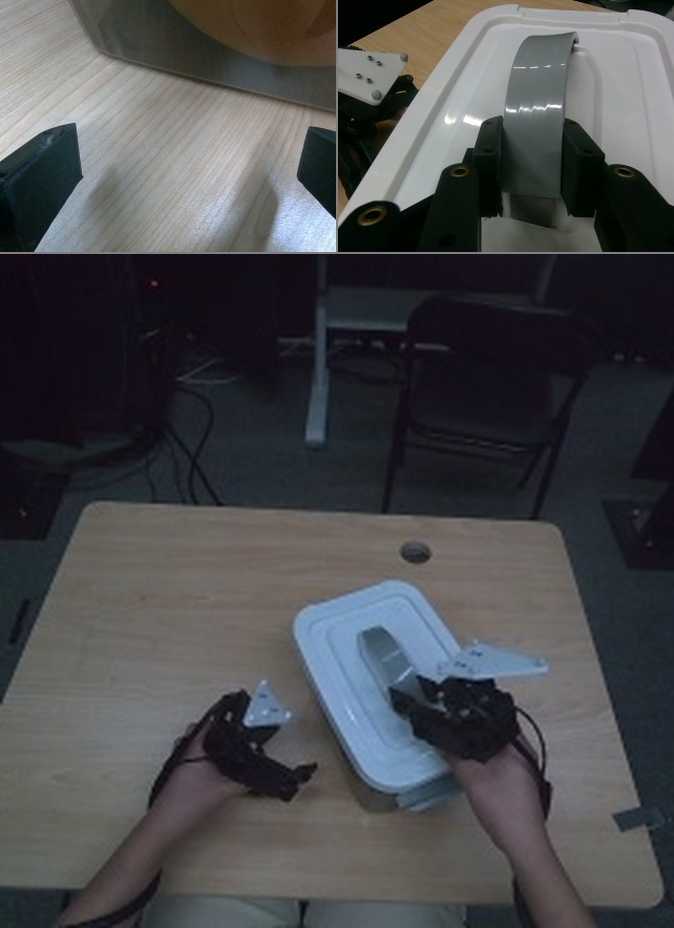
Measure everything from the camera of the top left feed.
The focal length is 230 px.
camera to the box wall located at [239, 67] distance pls
Use inches. Tell me briefly.
Roughly 4.4 in.
camera to pixel [235, 197] distance pls
Use inches. Tell me briefly.
Roughly 4.1 in.
camera to pixel [177, 53] distance pls
Use inches. Tell me briefly.
Roughly 4.6 in.
